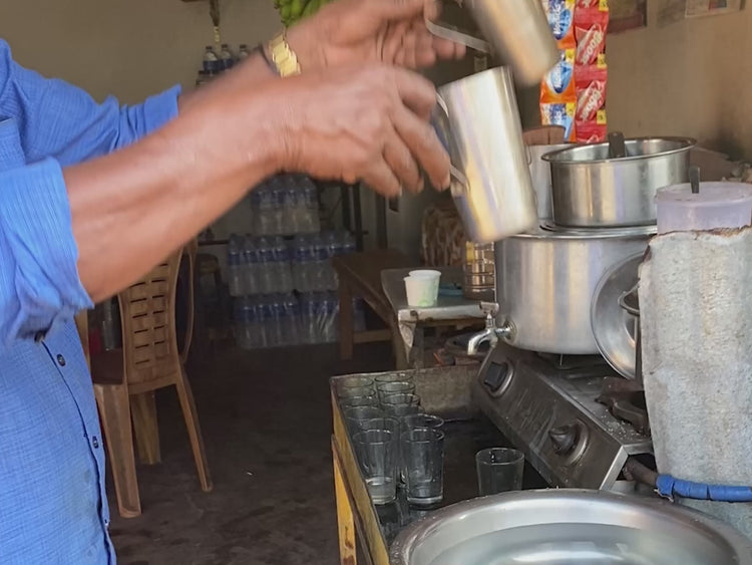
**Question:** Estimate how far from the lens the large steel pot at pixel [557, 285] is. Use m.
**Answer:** About 1.82m

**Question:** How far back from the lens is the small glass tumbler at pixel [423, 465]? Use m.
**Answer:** About 1.80m

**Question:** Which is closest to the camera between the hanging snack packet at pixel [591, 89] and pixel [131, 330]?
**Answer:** The hanging snack packet at pixel [591, 89]

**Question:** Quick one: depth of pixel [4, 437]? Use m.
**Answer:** About 1.46m

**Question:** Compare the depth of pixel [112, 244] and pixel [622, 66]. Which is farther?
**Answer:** Pixel [622, 66]

